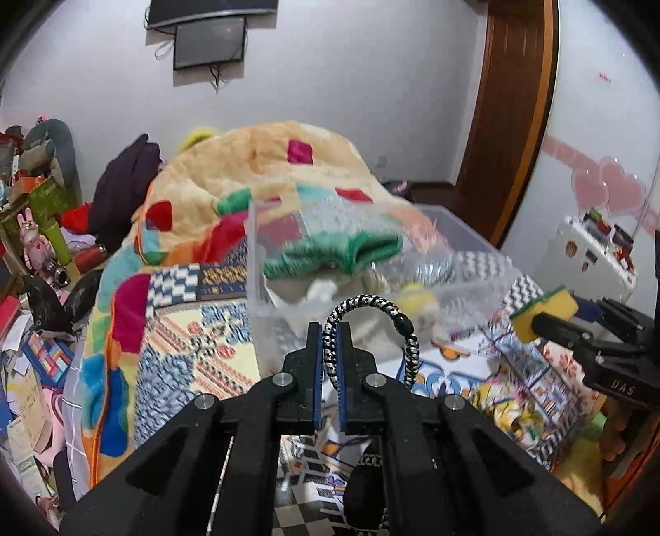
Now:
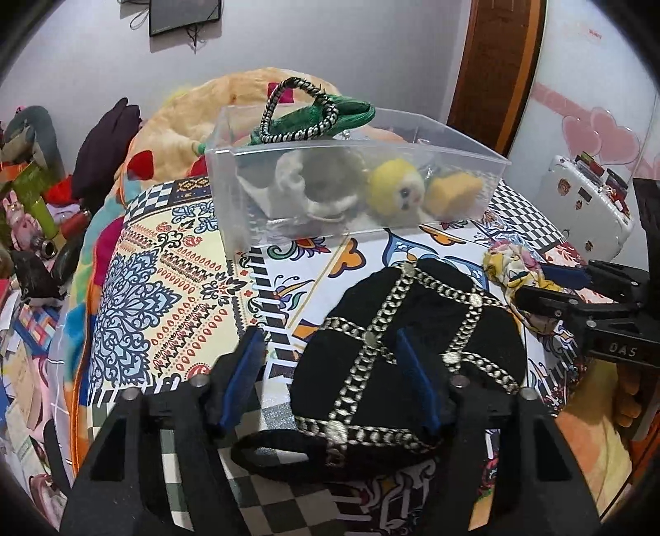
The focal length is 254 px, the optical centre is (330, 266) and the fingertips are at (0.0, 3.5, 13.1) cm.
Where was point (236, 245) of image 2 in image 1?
[269, 364]
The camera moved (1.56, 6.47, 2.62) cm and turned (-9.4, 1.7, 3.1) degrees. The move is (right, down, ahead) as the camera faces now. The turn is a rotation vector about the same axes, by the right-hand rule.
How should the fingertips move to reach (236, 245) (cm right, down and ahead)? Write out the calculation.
Same point in image 1: (269, 364)
Lens distortion: too large to triangulate
Depth ~ 16.4 cm
Right of the camera ~ -6.4 cm
Down from the camera ~ -1.4 cm
Offset = (right, down, depth) - fingertips = (-6.4, -1.4, 16.4) - (0.0, 3.5, 13.1) = (-6.4, -4.9, 3.3) cm
Between the fingers? no
